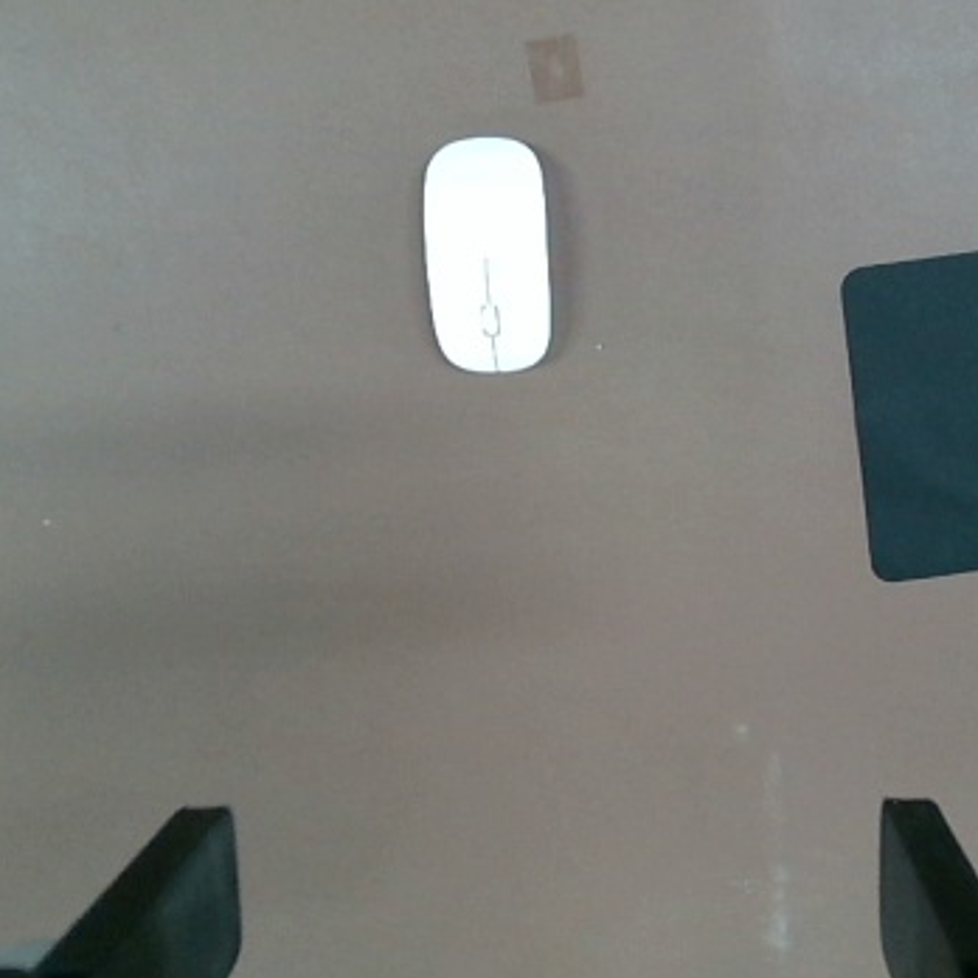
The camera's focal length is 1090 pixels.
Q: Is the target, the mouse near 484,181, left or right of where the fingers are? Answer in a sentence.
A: In this image, the mouse near 484,181 sits on the gripper's left.
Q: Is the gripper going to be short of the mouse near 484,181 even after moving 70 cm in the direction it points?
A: nope
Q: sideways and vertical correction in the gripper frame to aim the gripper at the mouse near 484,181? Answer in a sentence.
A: The alignment correction needed for the mouse near 484,181 in the gripper's frame is 6.1 cm to the left and 14.1 cm up.
